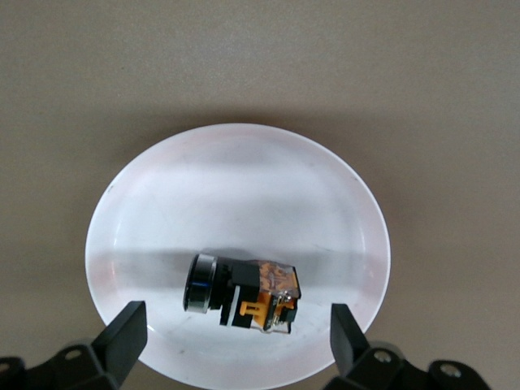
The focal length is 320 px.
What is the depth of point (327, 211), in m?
0.202
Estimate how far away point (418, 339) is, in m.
0.235
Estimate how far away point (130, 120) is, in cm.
18.5
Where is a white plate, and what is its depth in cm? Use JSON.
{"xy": [244, 191], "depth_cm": 19.7}
